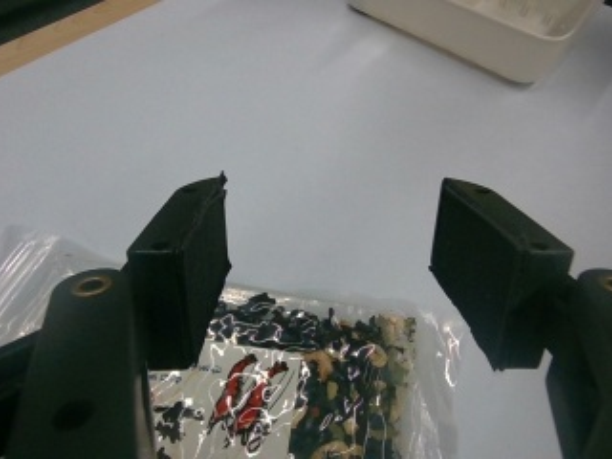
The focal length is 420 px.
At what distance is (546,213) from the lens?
0.299 meters

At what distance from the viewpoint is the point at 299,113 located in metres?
0.341

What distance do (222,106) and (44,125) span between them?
136mm

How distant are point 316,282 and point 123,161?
16.8 cm

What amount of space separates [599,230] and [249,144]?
26.2 cm

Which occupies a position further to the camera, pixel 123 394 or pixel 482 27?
pixel 482 27

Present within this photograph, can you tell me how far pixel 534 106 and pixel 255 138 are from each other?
249 millimetres

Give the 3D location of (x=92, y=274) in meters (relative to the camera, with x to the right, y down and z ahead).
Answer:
(-0.042, 0.009, 0.081)

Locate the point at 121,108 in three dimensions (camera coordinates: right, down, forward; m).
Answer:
(-0.149, -0.098, 0.333)

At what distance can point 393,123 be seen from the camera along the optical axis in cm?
34.2

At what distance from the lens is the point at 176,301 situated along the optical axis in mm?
81

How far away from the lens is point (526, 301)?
3.10 inches

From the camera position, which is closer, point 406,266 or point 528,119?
point 406,266

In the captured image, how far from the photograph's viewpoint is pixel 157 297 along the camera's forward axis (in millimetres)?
81

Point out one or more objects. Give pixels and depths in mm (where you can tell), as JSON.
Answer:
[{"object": "clear bag", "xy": [322, 393]}, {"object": "beige tray", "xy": [475, 33], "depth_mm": 364}]

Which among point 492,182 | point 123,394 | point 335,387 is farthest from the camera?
point 492,182

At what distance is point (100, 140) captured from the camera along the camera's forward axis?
0.311m

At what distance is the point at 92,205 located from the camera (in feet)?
0.908
